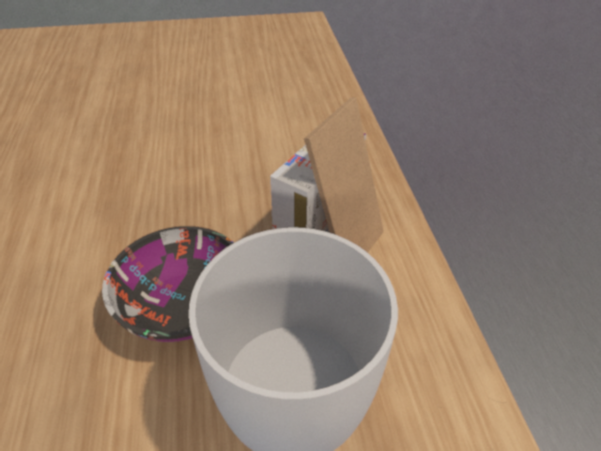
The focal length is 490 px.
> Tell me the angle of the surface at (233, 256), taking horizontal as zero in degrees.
89°
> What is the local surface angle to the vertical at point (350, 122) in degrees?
18°
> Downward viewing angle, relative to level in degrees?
45°
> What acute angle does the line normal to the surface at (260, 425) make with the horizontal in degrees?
2°
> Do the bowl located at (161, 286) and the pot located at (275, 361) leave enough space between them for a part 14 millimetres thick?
Nope
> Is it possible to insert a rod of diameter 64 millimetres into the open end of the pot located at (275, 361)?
Yep
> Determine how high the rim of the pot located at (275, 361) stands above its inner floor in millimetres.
118 millimetres
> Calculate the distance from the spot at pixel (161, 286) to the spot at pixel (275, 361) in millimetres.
144 millimetres
